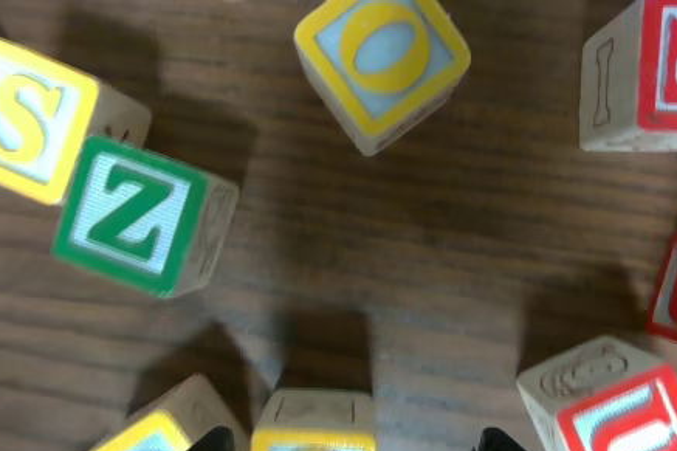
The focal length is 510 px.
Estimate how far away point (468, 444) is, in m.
0.149
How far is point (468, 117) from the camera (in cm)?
14.0
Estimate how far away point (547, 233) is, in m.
0.143
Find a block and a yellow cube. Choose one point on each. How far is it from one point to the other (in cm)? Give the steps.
Block: pixel (28, 107), depth ≈ 11.1 cm
Yellow cube: pixel (313, 444), depth ≈ 11.8 cm
Gap across the image ≈ 9.9 cm
Depth gap = 11.8 - 11.1 = 0.7 cm
Distance = sqrt(gap across the image^2 + depth gap^2) = sqrt(9.9^2 + 0.7^2) = 9.9 cm
